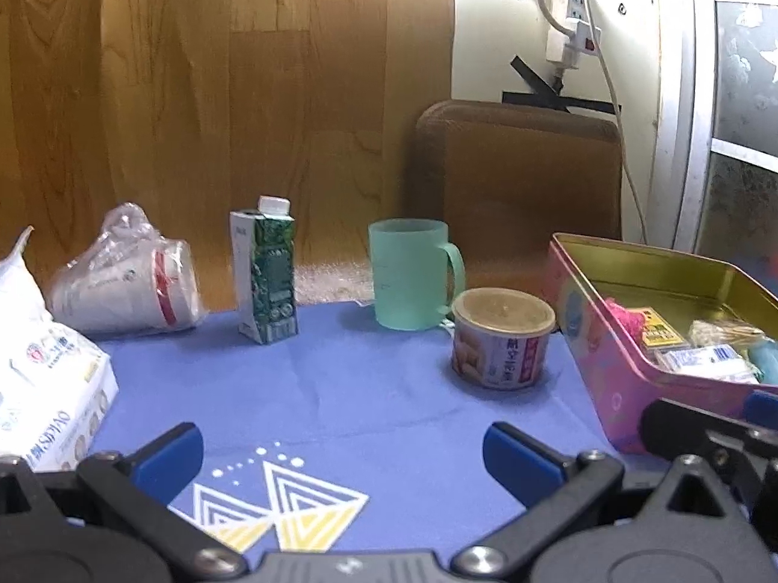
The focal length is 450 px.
From one end to the other, the green carton is roughly 14cm.
Looking through the camera, the white soft tissue pack is about 22cm away.
The photo places the tin at a depth of 31cm.
Between the green mug and the peanut can, the one that lies farther from the camera is the green mug.
